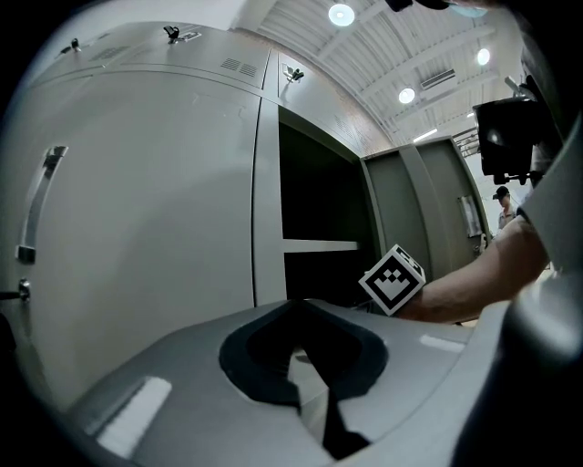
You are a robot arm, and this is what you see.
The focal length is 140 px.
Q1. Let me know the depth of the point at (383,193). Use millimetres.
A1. Maybe 288 millimetres.

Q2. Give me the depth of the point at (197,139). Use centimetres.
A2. I'd say 9.8 centimetres.

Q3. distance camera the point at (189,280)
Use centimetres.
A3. 7.8 centimetres, roughly.

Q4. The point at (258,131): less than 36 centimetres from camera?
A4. yes

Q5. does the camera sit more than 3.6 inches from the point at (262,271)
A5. yes

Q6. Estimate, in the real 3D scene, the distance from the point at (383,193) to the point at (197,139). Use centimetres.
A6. 36.1 centimetres

